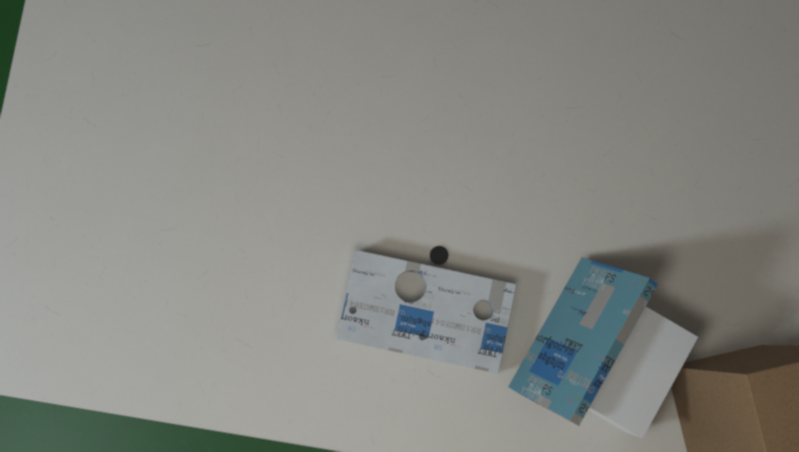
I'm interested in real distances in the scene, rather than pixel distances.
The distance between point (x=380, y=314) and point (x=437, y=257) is 0.087 meters.
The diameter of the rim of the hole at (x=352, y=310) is 0.008 meters.
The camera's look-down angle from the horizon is 84°.
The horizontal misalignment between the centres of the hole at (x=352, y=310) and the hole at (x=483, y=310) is 0.131 meters.
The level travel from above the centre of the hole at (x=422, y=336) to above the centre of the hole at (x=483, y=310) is 0.067 meters.
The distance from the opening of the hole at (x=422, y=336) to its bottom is 0.014 meters.
